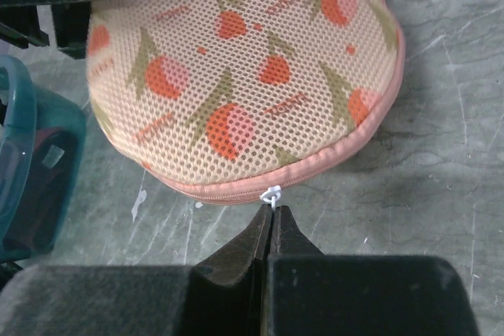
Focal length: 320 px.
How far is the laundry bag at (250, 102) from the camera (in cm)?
17.3
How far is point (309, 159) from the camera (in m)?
0.145
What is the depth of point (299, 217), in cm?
21.4
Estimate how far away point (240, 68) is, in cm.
16.6
